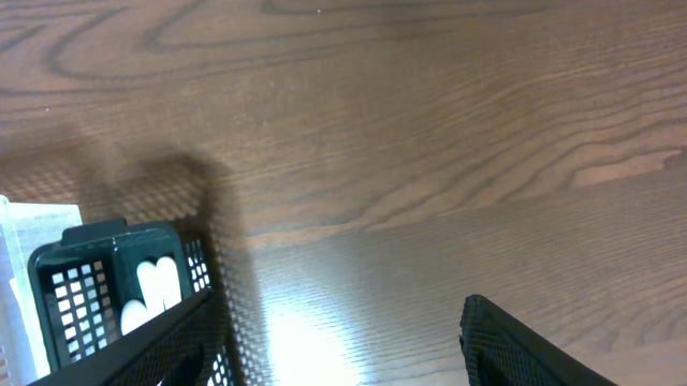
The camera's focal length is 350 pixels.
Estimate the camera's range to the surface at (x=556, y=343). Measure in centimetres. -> 36.8 centimetres.
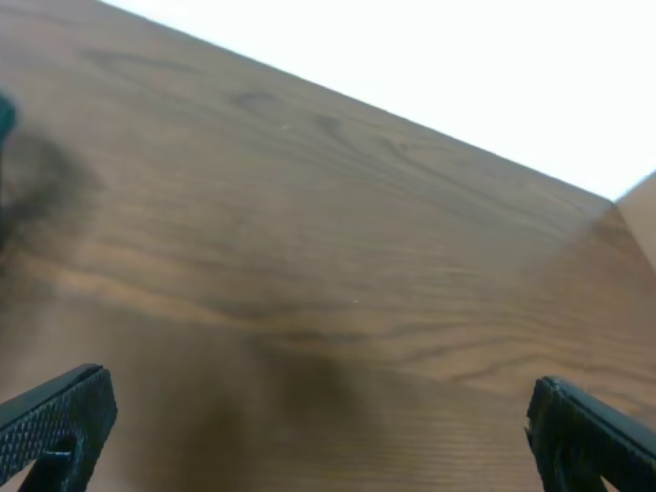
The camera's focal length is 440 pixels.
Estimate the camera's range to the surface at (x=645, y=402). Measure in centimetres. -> 40.2 centimetres.
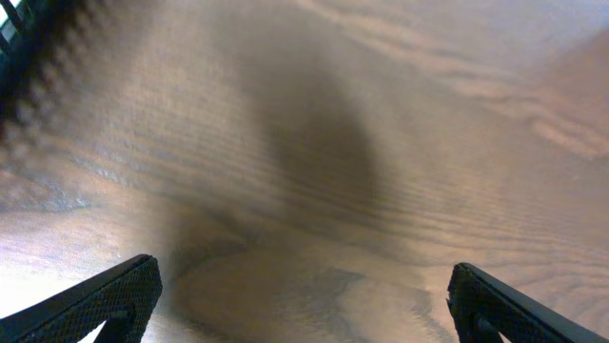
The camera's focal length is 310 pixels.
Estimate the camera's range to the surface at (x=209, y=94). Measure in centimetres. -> 19.4 centimetres.
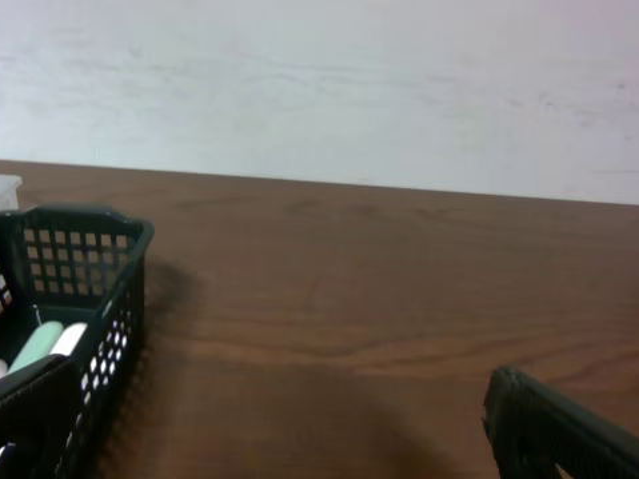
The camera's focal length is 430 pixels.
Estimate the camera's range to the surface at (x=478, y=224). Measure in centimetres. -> 55.9 centimetres.
